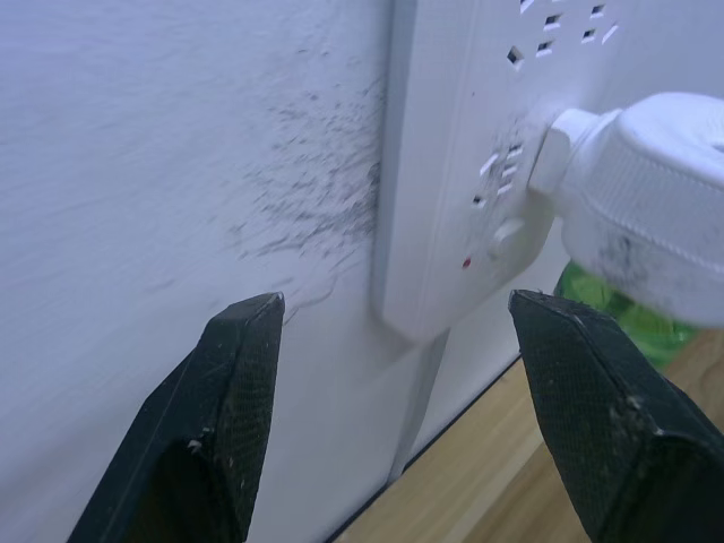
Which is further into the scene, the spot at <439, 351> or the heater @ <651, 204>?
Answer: That's the spot at <439, 351>.
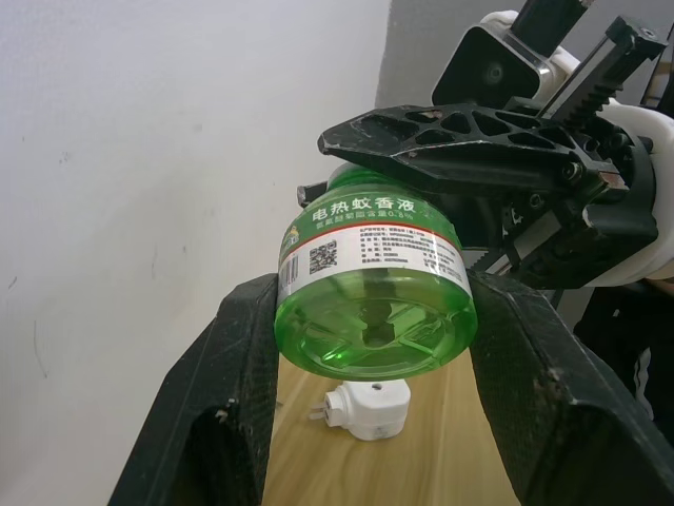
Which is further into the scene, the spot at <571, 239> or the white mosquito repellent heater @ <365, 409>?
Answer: That's the white mosquito repellent heater @ <365, 409>.
